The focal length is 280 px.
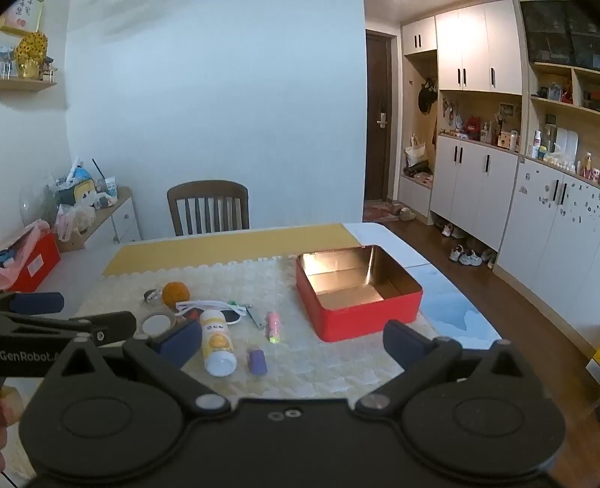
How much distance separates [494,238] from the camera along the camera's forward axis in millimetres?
1812

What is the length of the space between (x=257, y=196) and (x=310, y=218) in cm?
32.3

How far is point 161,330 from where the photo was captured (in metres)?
0.41

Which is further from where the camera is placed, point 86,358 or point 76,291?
point 76,291

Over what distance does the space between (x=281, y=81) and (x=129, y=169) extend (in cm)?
88.7

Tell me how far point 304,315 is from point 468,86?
242.0cm

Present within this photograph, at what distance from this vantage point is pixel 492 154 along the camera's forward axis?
1.67m

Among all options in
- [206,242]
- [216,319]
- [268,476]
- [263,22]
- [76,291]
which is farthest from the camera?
[263,22]

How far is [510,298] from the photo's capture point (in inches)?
61.55

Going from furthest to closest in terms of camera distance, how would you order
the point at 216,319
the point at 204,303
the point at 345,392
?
1. the point at 204,303
2. the point at 216,319
3. the point at 345,392

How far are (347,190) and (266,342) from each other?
1269mm

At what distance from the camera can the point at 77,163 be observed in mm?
1012

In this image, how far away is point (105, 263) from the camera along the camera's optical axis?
643 mm

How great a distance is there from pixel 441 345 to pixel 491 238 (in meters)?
2.37

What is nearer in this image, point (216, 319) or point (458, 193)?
point (216, 319)

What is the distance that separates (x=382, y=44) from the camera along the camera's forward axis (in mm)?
2418

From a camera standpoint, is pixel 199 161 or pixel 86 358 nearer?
pixel 86 358

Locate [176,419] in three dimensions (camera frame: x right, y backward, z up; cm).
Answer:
(-2.5, -4.7, -3.4)

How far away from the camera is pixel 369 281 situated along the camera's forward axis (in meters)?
0.57

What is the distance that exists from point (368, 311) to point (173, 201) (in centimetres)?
121.3

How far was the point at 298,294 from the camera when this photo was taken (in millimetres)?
533

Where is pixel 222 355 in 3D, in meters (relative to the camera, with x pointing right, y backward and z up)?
(-0.094, -0.342, -0.130)

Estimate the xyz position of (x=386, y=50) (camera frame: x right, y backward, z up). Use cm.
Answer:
(108.0, -245.8, 239.9)
